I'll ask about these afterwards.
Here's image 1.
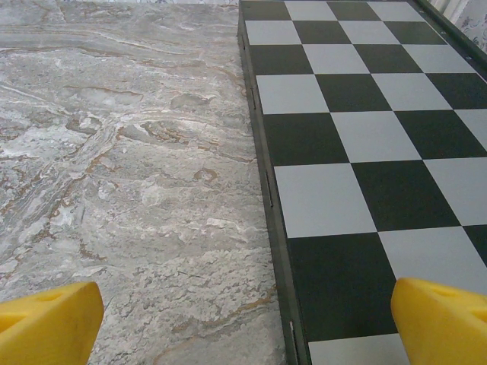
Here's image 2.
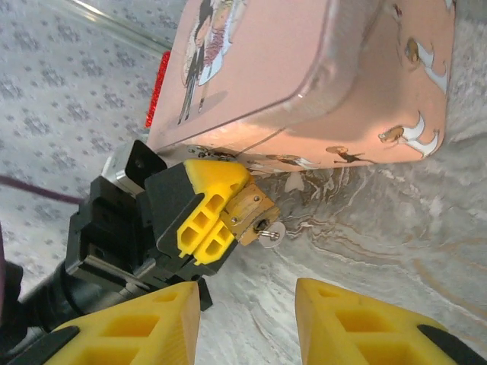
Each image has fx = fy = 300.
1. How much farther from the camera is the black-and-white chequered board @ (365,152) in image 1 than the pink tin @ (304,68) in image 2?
50 mm
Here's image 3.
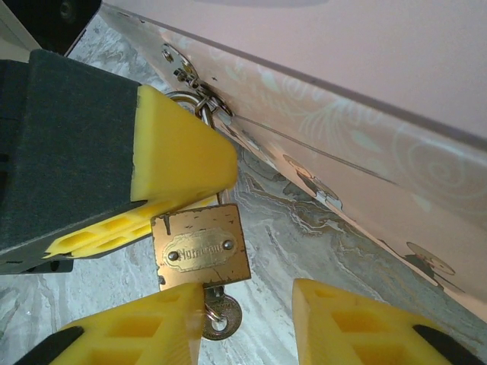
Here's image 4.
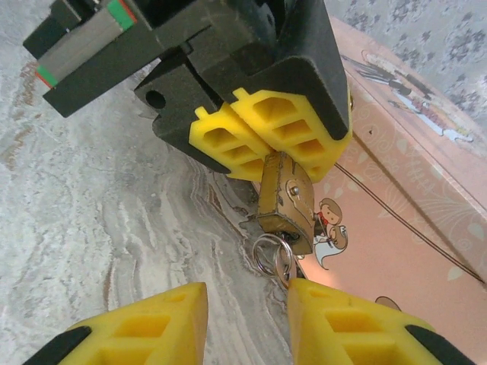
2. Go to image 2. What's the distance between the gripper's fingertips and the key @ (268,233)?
About 68 mm
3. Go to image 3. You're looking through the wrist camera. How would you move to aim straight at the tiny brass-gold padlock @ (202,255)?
Left by 14 mm and up by 11 mm
